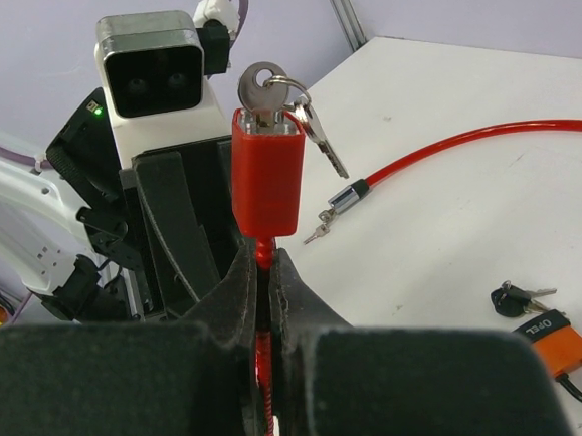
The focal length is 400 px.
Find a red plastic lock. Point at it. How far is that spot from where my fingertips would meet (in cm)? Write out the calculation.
Where the fingertips would meet: pixel (266, 254), depth ≈ 14.9 cm
Red plastic lock: pixel (265, 158), depth ≈ 10.3 cm
Ahead = object depth - fingertip depth = 10.3 - 14.9 = -4.6 cm
Right of the fingertips ≈ 0.0 cm
Down from the fingertips ≈ -3.1 cm
Total distance = √(ahead² + right² + down²) = √((-4.6)² + 0.0² + (-3.1)²) = 5.5 cm
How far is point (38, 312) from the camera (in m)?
0.83
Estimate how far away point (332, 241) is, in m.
0.55
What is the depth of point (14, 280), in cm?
87.8
